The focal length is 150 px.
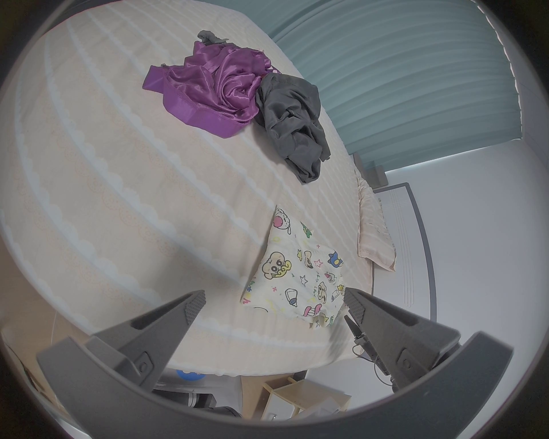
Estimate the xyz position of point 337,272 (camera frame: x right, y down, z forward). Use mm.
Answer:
(162, 134, 346)

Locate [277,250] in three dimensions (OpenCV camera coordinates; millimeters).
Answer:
(6, 50, 237)

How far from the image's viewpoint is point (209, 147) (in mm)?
218

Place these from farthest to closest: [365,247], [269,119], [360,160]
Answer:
[360,160] > [365,247] > [269,119]

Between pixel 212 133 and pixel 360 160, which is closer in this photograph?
pixel 212 133

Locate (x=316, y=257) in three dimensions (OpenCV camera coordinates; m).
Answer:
(0.096, 0.086, 0.323)

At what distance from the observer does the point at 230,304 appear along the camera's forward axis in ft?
0.638

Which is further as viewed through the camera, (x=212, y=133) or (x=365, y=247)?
(x=365, y=247)

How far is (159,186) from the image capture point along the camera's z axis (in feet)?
0.509

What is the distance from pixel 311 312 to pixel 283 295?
100 millimetres

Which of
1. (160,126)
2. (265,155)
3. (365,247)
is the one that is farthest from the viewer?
(365,247)

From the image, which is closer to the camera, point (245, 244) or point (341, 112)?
point (245, 244)

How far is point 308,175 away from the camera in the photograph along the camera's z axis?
0.383m

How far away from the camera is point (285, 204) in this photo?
335 millimetres

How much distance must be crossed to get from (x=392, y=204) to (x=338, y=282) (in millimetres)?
1236

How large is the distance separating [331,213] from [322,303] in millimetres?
331

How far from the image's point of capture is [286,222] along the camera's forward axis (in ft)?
0.892

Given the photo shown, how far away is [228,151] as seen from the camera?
9.70 inches

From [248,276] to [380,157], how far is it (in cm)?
188.7

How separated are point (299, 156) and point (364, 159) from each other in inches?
64.37

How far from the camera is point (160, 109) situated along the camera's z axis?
159 mm

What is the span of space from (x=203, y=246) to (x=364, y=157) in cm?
188.4

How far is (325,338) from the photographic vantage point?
369 millimetres
